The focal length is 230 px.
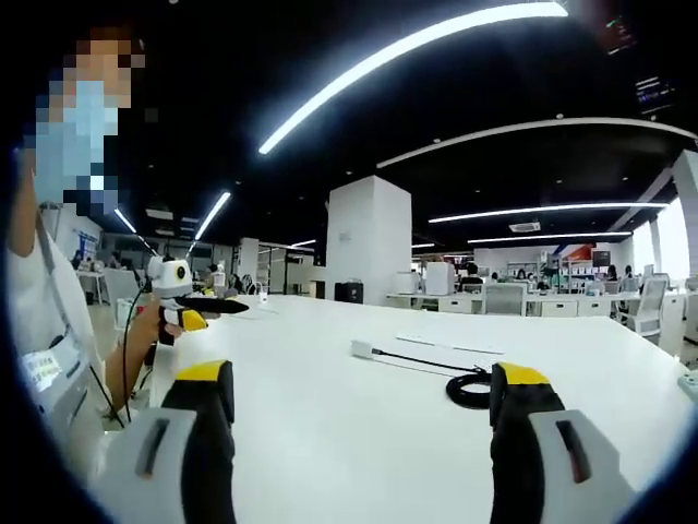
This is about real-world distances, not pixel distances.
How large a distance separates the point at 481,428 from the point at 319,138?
10.701 feet

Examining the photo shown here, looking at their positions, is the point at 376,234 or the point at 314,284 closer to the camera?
the point at 376,234

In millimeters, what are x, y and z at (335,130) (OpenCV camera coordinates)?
(-331, -1751, 2592)

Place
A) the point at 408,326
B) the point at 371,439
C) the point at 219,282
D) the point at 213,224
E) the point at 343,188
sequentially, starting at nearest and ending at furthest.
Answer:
the point at 371,439 → the point at 408,326 → the point at 219,282 → the point at 343,188 → the point at 213,224

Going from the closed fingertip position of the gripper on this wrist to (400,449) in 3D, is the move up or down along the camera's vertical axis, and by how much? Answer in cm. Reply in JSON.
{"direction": "down", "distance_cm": 11.1}

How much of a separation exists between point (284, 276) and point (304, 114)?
4.117m

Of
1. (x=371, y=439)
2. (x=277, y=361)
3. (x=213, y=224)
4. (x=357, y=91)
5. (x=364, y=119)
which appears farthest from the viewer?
(x=213, y=224)

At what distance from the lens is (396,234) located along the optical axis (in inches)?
146.66

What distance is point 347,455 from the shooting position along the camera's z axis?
0.491 feet

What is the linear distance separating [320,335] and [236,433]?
469 millimetres

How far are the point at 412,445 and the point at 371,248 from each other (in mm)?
3202

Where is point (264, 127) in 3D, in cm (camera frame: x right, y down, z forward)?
(-123.7, -178.3, 237.4)

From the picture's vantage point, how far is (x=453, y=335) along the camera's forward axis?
0.609 meters

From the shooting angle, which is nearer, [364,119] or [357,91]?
[357,91]

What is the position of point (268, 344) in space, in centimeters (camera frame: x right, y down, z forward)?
(-21.7, 18.3, 49.0)

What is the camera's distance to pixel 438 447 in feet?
0.509

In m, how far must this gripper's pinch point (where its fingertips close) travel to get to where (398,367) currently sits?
0.293

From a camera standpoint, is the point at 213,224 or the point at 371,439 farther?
the point at 213,224

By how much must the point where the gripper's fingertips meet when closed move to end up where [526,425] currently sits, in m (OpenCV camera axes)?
(0.046, -0.001, -0.078)

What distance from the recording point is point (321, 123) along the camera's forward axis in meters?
2.451

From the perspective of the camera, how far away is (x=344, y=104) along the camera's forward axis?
2133 millimetres

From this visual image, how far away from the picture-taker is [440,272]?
2656 mm

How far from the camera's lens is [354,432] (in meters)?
0.187

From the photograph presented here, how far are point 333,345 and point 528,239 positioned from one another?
641.7 centimetres

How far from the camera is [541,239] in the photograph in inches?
189.47

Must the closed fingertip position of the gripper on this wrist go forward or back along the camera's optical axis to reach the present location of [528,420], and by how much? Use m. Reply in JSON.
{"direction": "back", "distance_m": 0.077}

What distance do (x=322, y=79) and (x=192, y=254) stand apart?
5654 millimetres
